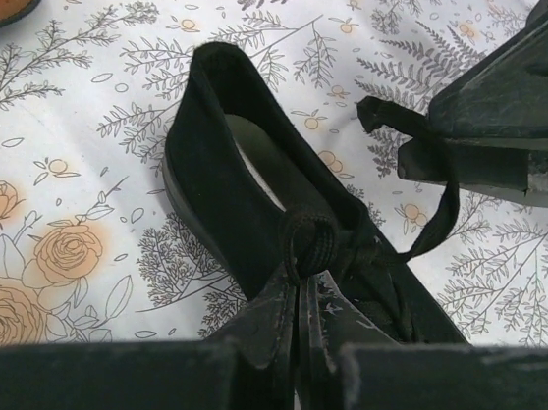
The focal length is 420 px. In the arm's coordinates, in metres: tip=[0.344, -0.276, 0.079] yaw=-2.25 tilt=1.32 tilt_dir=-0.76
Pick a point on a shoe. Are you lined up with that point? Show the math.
Shoe: pixel (263, 203)
Going straight down, the gripper lands at: (304, 270)
Error right in the picture ≈ -0.015 m
Error up in the picture ≈ 0.025 m
Picture right, in the arm's axes = (cos(yaw), sin(yaw)) = (cos(-2.25), sin(-2.25)) = (-0.628, -0.778)
Picture up, in the arm's axes = (-sin(yaw), cos(yaw)) = (0.778, -0.628)
Move = error right × picture right + error up × picture up = -0.015 × (-0.628, -0.778) + 0.025 × (0.778, -0.628) = (0.029, -0.004) m
Target = tip + move = (0.344, -0.276) + (0.029, -0.004) = (0.373, -0.280) m
Distance to move = √(0.029² + (-0.004)²) = 0.029 m
Lined up (within 0.02 m)? 0.029 ≥ 0.02, so no
